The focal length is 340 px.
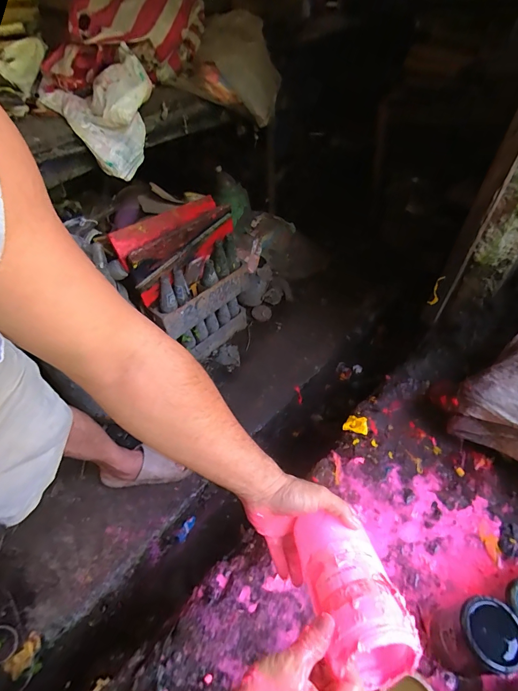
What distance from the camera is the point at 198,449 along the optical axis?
39.3cm

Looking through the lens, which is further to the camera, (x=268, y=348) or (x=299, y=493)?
(x=268, y=348)

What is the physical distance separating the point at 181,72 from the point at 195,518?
1.514 meters

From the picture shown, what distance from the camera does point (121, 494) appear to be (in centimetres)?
116.1

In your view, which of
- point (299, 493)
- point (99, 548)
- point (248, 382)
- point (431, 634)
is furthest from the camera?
point (248, 382)

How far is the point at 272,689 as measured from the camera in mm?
329

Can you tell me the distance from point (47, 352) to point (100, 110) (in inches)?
38.70

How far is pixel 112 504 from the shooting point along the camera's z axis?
1139mm

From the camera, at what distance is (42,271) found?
0.253 meters

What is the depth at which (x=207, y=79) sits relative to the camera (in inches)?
44.83

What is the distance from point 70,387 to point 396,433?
37.69 inches

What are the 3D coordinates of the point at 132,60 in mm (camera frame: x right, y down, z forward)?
(-370, -837, 980)

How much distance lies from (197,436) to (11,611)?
3.362 feet

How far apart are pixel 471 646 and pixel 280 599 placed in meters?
0.347

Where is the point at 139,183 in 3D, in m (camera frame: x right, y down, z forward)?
(-0.543, -0.740, 1.547)

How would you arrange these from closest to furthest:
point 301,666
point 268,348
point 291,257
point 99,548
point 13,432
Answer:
point 301,666 < point 13,432 < point 99,548 < point 268,348 < point 291,257

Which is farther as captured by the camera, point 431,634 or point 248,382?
point 248,382

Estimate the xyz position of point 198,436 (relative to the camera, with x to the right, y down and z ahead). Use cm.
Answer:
(-6.6, 9.9, 38.7)

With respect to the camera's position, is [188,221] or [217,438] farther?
[188,221]

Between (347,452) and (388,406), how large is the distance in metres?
0.200

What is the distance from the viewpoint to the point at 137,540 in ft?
3.465

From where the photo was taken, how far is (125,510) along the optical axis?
1120 mm

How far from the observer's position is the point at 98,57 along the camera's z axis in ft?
3.369
